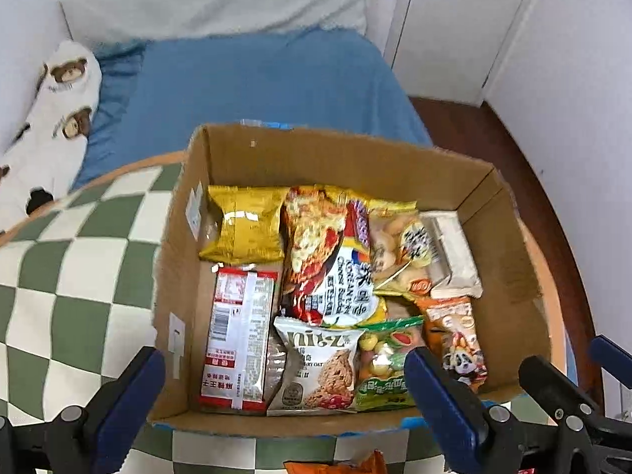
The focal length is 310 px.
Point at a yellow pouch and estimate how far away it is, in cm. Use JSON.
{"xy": [249, 224], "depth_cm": 28.7}
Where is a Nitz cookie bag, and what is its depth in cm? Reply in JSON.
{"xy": [321, 366], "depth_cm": 24.1}
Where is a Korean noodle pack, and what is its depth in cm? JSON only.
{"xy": [324, 262], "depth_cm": 28.7}
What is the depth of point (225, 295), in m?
0.290
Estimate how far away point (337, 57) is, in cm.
107.1
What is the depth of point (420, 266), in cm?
30.3
